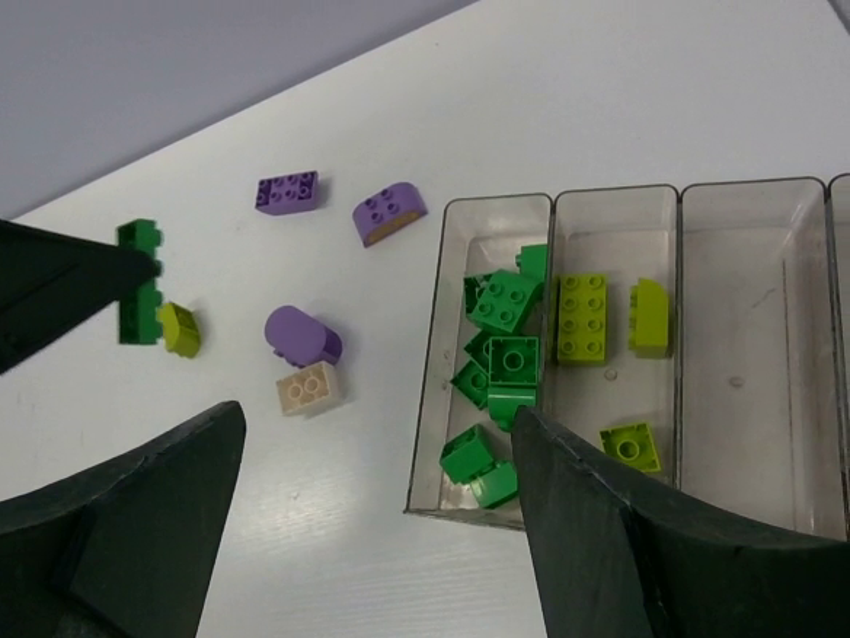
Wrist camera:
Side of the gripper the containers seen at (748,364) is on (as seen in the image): right
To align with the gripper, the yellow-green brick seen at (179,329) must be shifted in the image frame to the right.
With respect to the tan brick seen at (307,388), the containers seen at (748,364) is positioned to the right in the frame.
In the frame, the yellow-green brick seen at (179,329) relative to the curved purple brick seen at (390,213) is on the left.
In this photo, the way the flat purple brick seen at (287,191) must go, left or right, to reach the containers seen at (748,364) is right.
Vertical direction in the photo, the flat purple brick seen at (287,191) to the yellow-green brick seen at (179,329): down.
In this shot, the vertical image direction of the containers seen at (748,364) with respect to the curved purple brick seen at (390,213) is down.
